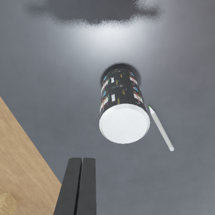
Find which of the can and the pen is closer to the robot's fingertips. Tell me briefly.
The can is nearer.
